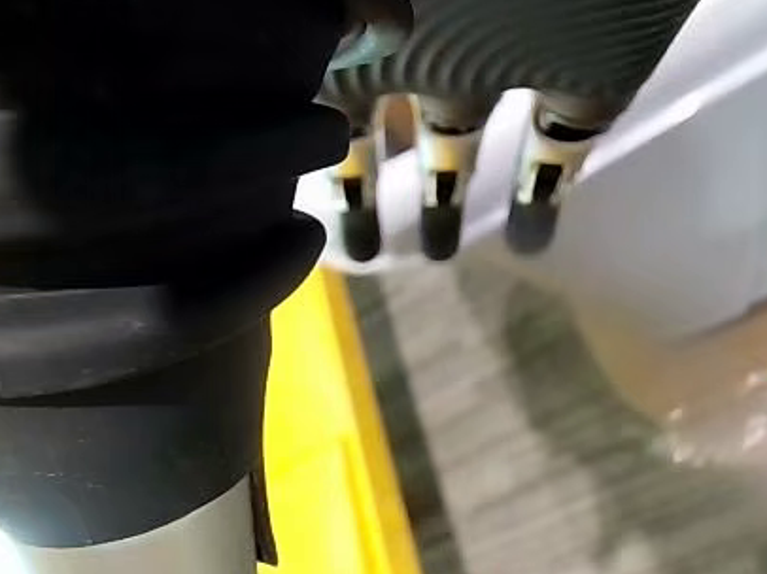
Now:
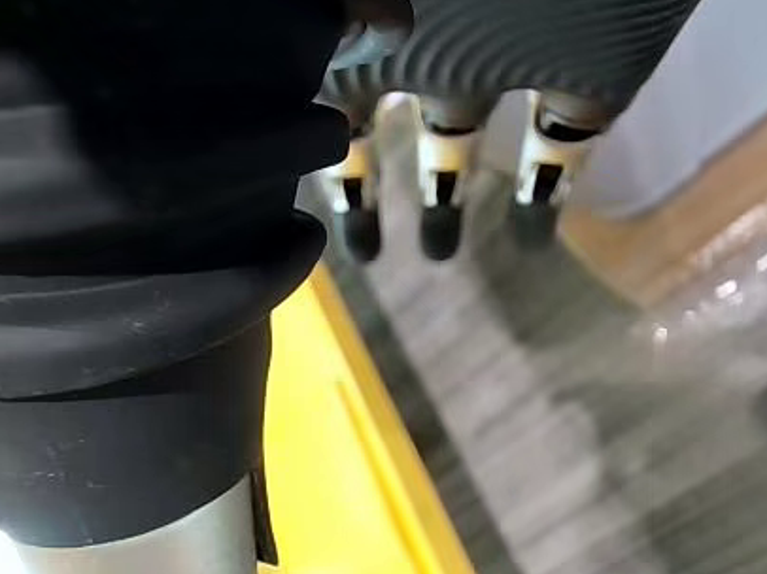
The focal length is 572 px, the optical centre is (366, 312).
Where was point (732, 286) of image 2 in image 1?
[763, 421]
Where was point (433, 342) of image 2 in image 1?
[446, 407]
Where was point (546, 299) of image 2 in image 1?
[570, 392]
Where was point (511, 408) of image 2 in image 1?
[514, 495]
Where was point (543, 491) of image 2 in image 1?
out of view
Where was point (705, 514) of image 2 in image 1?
out of view
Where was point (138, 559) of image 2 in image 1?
on the gripper
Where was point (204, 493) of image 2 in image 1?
on the gripper
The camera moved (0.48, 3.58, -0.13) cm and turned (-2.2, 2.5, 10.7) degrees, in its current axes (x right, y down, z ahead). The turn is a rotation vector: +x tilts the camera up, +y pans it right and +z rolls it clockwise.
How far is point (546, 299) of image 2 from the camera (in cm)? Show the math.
In image 1: (570, 392)
Lens distortion: small
Without the rotation = (570, 392) rotated by (2.2, -2.5, -10.7) degrees = (551, 333)
Disparity in y = 333 - 299 = 34 px
Pixels from centre = 333 - 312 = 21 px
Depth = (focal length * move down - pixels from centre * move ahead) / disparity = (572 * 3.58 - 21 * (-0.13)) / 34 = (2047.76 - (-2.73)) / 34 = 2050.49 / 34 = 60.3 cm
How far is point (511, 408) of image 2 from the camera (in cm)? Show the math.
In image 1: (514, 495)
Lens distortion: small
Without the rotation = (514, 495) rotated by (2.2, -2.5, -10.7) degrees = (515, 442)
Disparity in y = 442 - 408 = 34 px
Pixels from centre = 442 - 312 = 130 px
Depth = (focal length * move down - pixels from centre * move ahead) / disparity = (572 * 3.58 - 130 * (-0.13)) / 34 = (2047.76 - (-16.9)) / 34 = 2064.66 / 34 = 60.7 cm
